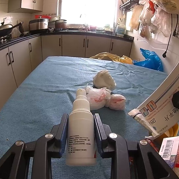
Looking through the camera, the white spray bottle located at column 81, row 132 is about 0.090 m away.
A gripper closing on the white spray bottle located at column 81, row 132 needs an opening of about 0.027 m.
